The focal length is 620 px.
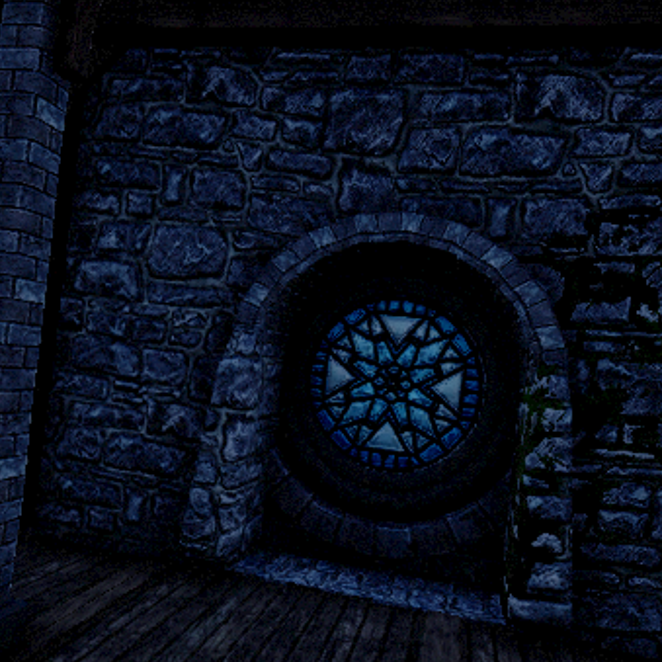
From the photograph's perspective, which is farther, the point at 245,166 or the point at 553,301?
the point at 245,166

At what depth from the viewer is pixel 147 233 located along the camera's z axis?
701 cm

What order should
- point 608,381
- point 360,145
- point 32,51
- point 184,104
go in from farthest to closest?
point 184,104 → point 360,145 → point 608,381 → point 32,51

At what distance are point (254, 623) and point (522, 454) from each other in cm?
295

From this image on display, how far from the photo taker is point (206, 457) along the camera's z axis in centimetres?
640

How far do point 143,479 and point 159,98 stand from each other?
426 centimetres

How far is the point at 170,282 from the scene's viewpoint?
6906 mm

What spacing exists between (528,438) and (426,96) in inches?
140

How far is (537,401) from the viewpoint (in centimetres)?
585

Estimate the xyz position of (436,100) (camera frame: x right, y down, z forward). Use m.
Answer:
(1.06, -2.32, 6.48)

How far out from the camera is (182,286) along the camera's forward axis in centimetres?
688

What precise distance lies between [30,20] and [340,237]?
128 inches

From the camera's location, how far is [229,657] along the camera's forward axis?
185 inches

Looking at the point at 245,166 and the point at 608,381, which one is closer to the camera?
the point at 608,381

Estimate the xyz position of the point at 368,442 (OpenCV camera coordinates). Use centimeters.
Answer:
(44, 135, 747)

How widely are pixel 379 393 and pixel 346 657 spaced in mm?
3200

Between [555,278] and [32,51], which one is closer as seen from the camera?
[32,51]

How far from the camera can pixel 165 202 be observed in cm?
699

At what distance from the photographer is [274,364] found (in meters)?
7.27

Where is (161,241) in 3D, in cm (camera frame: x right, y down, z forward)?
(-190, -99, 697)

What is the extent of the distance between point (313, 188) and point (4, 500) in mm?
4170

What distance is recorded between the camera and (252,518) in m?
7.03

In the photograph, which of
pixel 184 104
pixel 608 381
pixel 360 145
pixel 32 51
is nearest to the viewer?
pixel 32 51
